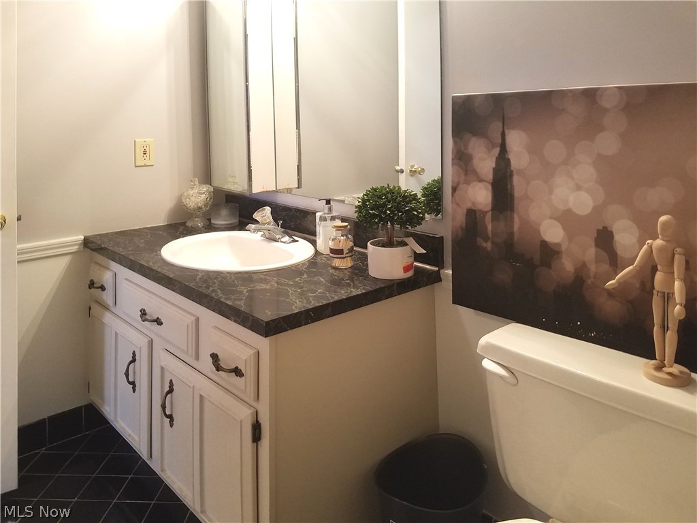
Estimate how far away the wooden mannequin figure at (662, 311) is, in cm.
110.6
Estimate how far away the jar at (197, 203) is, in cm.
224.3
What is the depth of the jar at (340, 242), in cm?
160.7
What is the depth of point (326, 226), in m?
1.747
